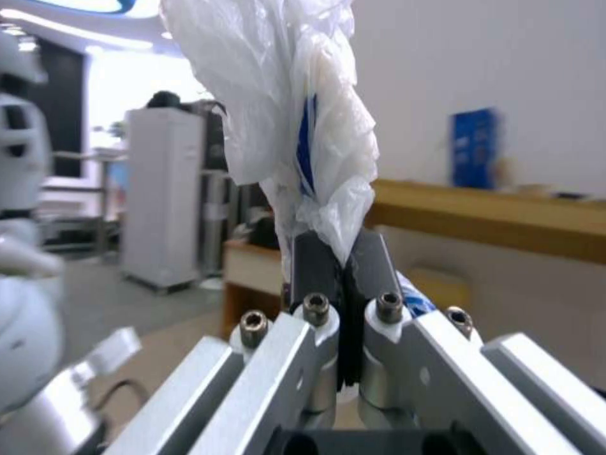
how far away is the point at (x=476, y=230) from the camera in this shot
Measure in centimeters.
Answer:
179.0 centimeters
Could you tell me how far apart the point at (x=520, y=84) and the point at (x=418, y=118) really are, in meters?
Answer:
0.554 meters
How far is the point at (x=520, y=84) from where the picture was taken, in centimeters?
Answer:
171.9 centimeters
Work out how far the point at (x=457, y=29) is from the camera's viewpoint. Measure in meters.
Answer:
1.888 meters
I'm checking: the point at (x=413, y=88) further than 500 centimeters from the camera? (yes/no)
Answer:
no
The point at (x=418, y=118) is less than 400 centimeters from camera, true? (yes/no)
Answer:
yes
